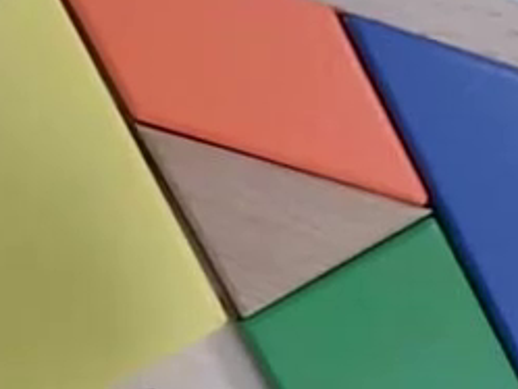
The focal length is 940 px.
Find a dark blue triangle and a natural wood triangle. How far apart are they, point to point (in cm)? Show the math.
Dark blue triangle: pixel (496, 171), depth ≈ 15.5 cm
Natural wood triangle: pixel (279, 221), depth ≈ 15.3 cm
Offset in the image plane ≈ 3.7 cm
Depth offset = 15.5 − 15.3 = 0.2 cm
Distance = √(offset in the image plane² + depth offset²) = √(3.7² + 0.2²) = 3.7 cm
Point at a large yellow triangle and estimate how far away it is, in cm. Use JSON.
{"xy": [28, 263], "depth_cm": 15.5}
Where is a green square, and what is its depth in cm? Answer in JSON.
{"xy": [383, 360], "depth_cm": 15.5}
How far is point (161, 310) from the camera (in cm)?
15.6
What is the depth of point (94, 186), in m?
0.152
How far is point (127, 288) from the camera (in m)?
0.155
